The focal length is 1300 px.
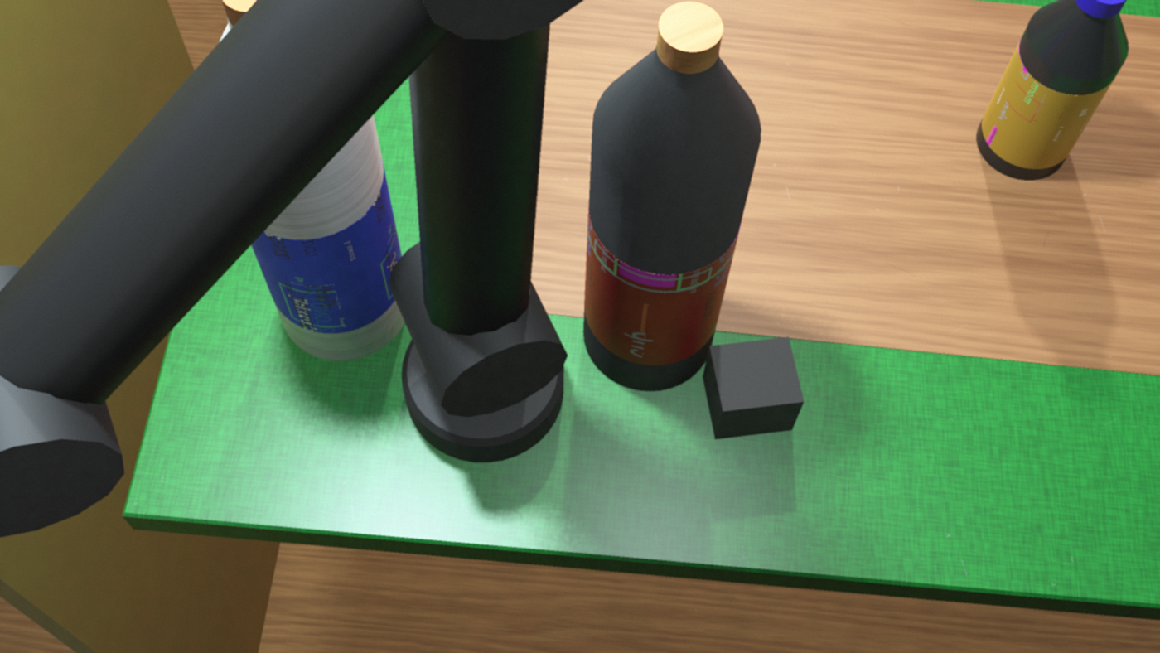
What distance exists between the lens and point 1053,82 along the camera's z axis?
0.852m

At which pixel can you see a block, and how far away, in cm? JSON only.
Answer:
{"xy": [752, 388], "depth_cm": 81.3}

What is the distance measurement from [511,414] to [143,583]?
60.2 centimetres

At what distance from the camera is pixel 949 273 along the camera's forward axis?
0.907 meters

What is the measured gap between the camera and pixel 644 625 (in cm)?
173.2

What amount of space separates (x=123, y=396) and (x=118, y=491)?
0.086 metres

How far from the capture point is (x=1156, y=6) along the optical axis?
102.4cm

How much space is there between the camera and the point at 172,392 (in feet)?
2.804

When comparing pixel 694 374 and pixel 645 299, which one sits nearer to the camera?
pixel 645 299

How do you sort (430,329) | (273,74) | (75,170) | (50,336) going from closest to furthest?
1. (273,74)
2. (50,336)
3. (430,329)
4. (75,170)

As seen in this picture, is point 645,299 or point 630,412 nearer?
point 645,299

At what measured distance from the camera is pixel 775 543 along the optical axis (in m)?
0.814

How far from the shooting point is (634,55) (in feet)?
3.251

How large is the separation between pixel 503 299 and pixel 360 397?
0.199 m

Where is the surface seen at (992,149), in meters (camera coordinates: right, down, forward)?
(0.298, -0.128, 0.938)

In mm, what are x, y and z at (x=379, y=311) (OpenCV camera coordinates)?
(-129, -9, 832)

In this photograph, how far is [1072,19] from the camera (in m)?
0.828

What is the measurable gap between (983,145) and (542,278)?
33.8 cm
